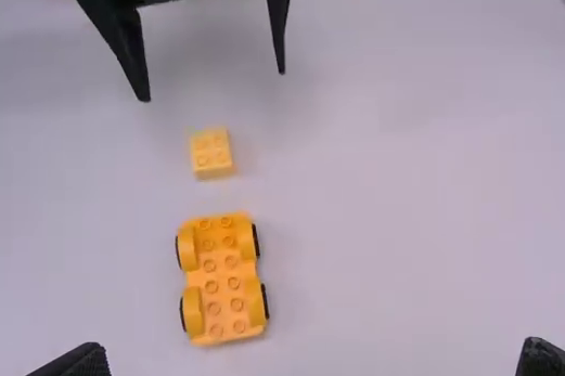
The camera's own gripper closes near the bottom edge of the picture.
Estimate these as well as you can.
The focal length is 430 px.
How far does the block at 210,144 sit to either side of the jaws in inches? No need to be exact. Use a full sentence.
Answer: The horizontal offset in the image from the tool tip to the block at 210,144 is 3 inches to the left.
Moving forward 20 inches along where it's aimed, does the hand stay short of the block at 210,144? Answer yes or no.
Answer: No.
